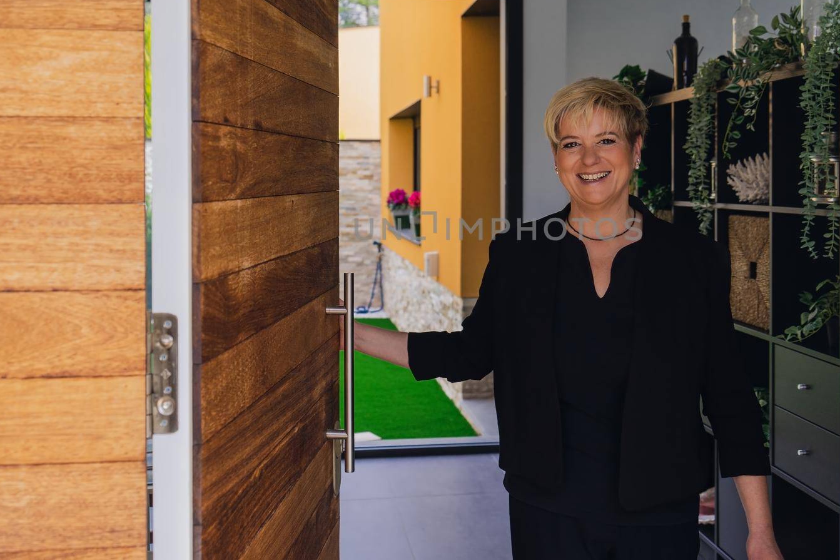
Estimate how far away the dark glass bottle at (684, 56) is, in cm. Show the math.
Opposite edges: (686, 14), (683, 88)
Real size ≈ 29.5 cm
Size in pixels = √((686 − 683)² + (88 − 14)²) = 74 px
Focal length ≈ 930 px
Depth = focal length × real size / size in pixels = 930 × 29.5 / 74 = 370.7 cm
